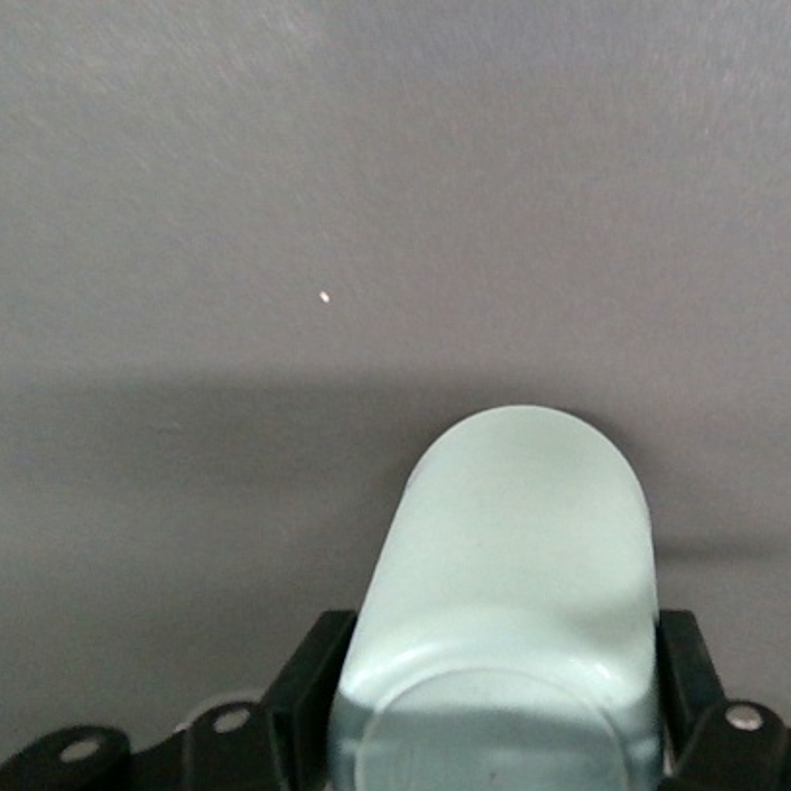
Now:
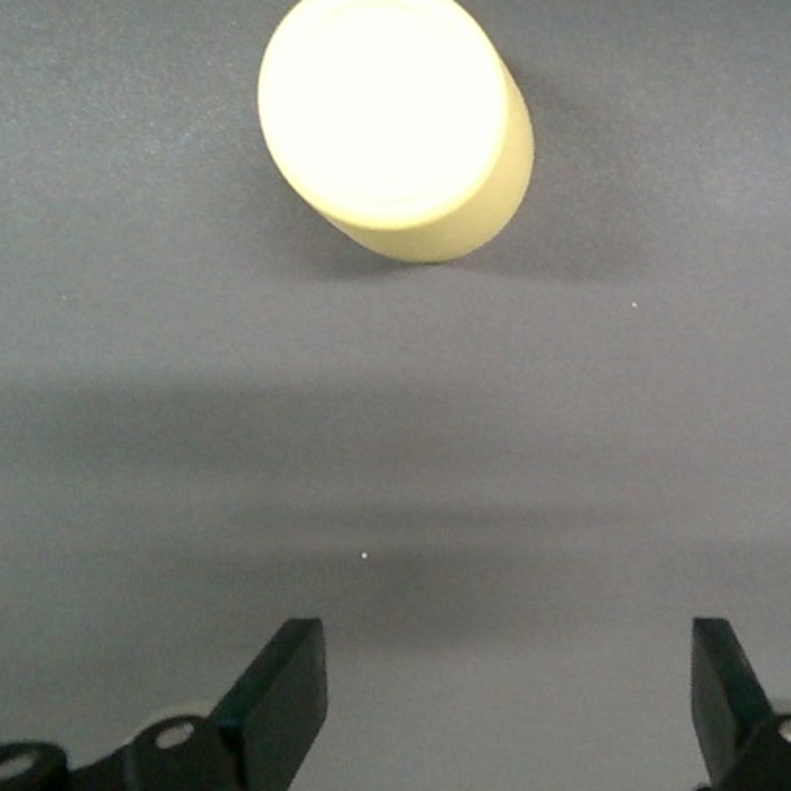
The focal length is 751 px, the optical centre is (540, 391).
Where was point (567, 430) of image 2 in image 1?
[621, 97]
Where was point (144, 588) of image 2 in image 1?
[30, 337]
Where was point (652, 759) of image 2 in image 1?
[742, 613]
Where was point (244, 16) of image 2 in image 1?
out of view
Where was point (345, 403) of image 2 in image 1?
[295, 54]
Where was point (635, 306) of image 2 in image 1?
out of view
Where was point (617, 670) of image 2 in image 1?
[694, 477]
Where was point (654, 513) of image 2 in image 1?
[751, 232]
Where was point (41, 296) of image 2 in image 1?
out of view
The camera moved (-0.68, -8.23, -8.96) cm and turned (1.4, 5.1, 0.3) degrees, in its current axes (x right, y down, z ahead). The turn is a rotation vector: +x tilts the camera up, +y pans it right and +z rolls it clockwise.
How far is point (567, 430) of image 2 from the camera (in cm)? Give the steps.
Same point in image 1: (621, 97)
Lens distortion: small
With the camera's turn undone = (621, 97) rotated by (-1.4, -5.1, -0.3) degrees = (552, 119)
Shift in y = 119 - 430 = -311 px
Pixels from centre = 119 - 391 = -272 px
Depth = (focal length × move down - pixels from centre × move ahead) / shift = (751 × (-8.23) - (-272) × (-8.96)) / (-311) = (-6180.73 - 2437.12) / (-311) = -8617.85 / (-311) = 27.7 cm
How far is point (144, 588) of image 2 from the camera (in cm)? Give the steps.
Same point in image 1: (30, 337)
Lens distortion: small
With the camera's turn undone = (30, 337) rotated by (-1.4, -5.1, -0.3) degrees = (-74, 355)
Shift in y = 355 - 588 = -233 px
Pixels from centre = 355 - 391 = -36 px
Depth = (focal length × move down - pixels from centre × move ahead) / shift = (751 × (-8.23) - (-36) × (-8.96)) / (-233) = (-6180.73 - 322.56) / (-233) = -6503.29 / (-233) = 27.9 cm
